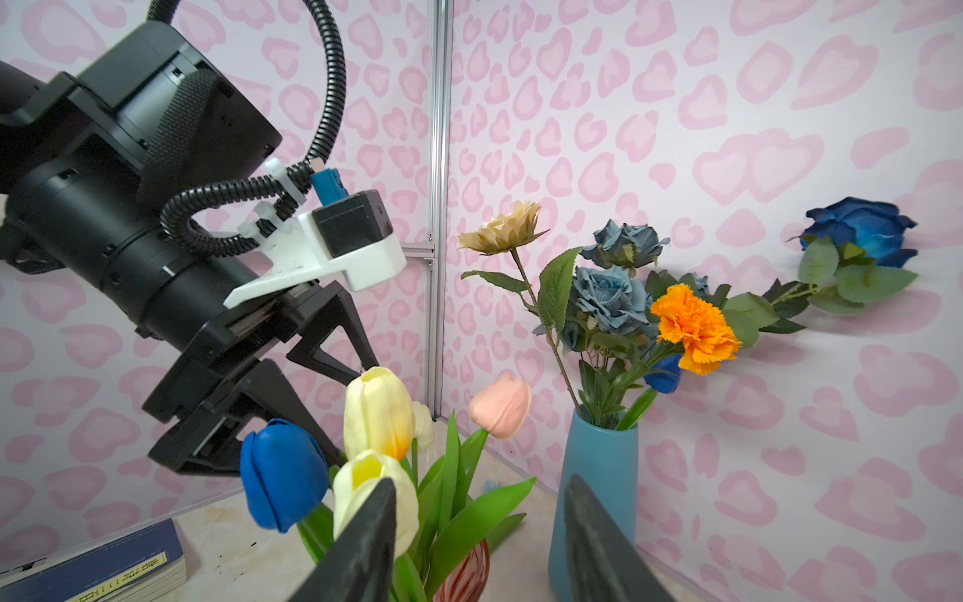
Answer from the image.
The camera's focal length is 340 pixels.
If sunlight bounced off a mirror at the blue book and landed on the blue tulip seen at (282, 460), which way in the frame would the reflected light travel, right or left?
(1) right (2) left
(1)

To set a block down between the blue book and the pink tulip seen at (499, 406) in the image, which side of the blue book should it go on, right or left?
(1) left (2) right
(2)

If a pointer moved straight across the picture from left to right, would it pass the blue tulip seen at (282, 460) before the pink tulip seen at (499, 406)?
(1) no (2) yes
(2)

Suppose the blue book and the pink tulip seen at (499, 406) were aligned directly in front of the lens, one behind the other. Which would be hidden, the pink tulip seen at (499, 406) or the blue book?
(1) the blue book (2) the pink tulip
(1)

Under the convention that brightness falls off with distance from the lens in a depth image, which object shows up more dimly, the blue tulip seen at (282, 460) or the blue book?
(1) the blue tulip (2) the blue book
(2)

